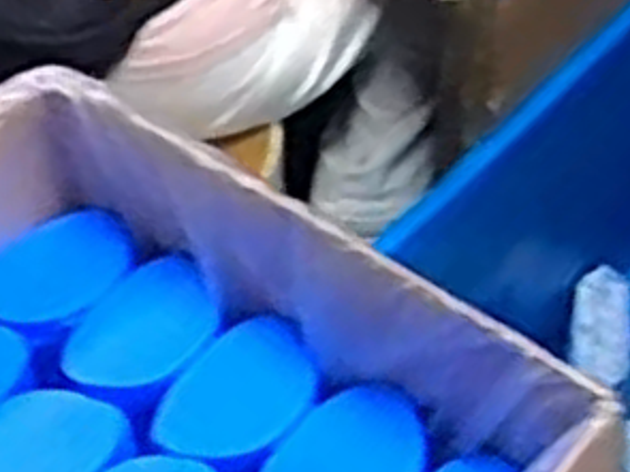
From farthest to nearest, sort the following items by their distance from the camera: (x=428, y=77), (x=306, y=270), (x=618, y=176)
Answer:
(x=618, y=176) → (x=428, y=77) → (x=306, y=270)

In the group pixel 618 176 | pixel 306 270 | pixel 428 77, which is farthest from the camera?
pixel 618 176

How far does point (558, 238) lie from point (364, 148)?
41.3 cm

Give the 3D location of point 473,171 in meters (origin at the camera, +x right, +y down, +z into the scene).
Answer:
(0.171, -0.069, 1.500)

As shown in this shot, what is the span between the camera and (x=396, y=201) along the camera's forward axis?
1512 millimetres

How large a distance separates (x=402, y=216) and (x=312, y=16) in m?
0.329

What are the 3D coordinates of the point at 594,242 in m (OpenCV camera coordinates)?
(0.356, 0.008, 1.760)

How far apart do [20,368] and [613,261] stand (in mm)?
1141

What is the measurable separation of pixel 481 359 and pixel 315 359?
12.0 cm

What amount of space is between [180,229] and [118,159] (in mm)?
51

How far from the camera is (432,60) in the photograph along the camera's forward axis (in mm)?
1402

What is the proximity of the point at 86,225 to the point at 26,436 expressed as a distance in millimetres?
136

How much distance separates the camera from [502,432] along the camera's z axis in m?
0.672

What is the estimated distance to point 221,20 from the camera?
1.220 meters

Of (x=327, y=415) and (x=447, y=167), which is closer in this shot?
(x=327, y=415)

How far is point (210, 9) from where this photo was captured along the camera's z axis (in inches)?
47.87

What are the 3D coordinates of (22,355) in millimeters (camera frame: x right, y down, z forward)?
(-159, 65, 787)

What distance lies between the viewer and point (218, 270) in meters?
0.759

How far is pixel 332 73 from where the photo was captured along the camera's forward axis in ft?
4.293

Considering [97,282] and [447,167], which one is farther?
[447,167]

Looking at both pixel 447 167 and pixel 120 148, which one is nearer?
pixel 120 148

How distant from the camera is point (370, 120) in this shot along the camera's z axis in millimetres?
1465

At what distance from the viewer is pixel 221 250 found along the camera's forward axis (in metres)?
0.747
